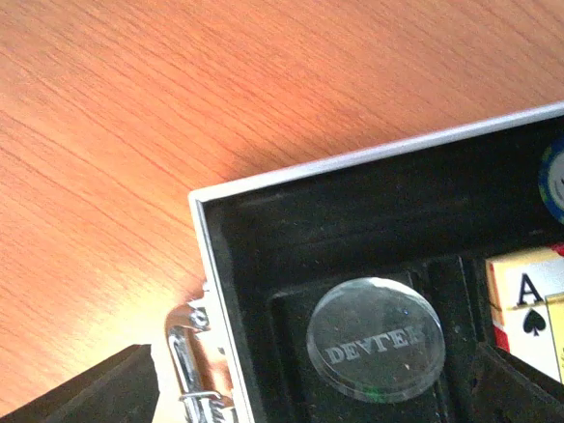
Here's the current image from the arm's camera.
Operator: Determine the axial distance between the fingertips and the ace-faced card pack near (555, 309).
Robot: 6.1 cm
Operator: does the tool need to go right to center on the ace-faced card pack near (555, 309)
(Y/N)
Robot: Y
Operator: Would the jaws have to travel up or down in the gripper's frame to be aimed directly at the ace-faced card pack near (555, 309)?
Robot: down
